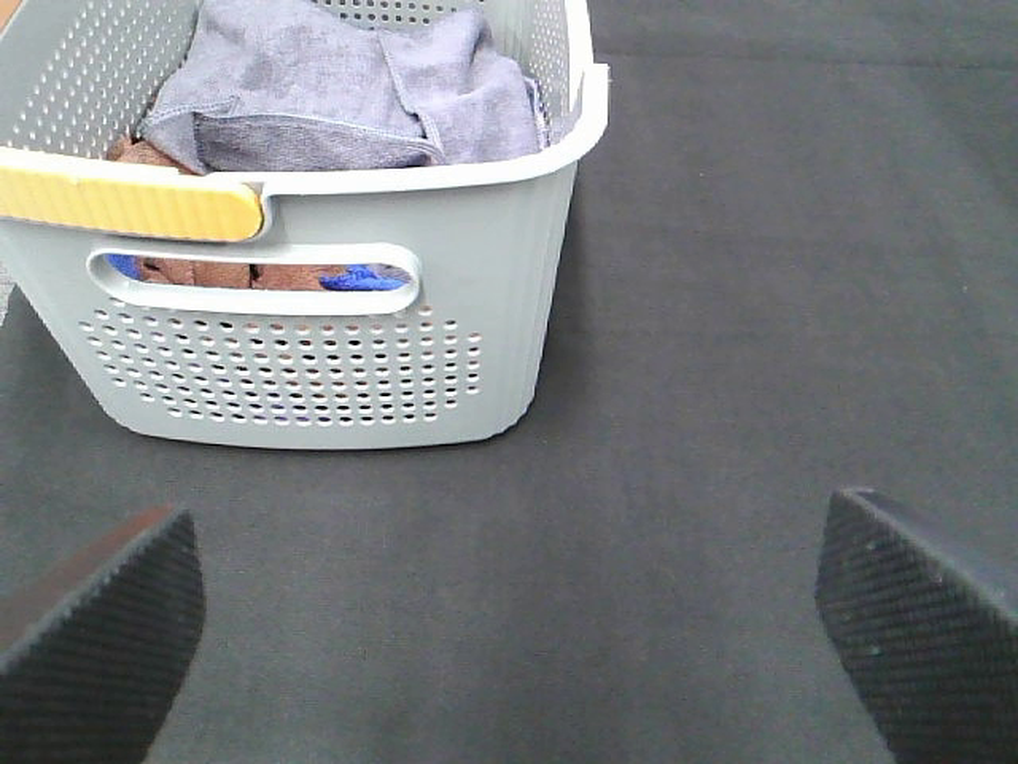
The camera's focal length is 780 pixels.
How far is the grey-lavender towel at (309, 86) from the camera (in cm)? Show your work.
Actual size ≈ 23.2 cm
Edge pixels: (163, 86), (532, 86)
Size in pixels = 532 − 163 = 369 px
Distance = focal length × actual size ÷ size in pixels = 780 × 23.2 ÷ 369 = 49.0 cm
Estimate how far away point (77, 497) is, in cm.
39.3
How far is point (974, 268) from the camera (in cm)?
52.2
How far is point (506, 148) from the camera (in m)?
0.47
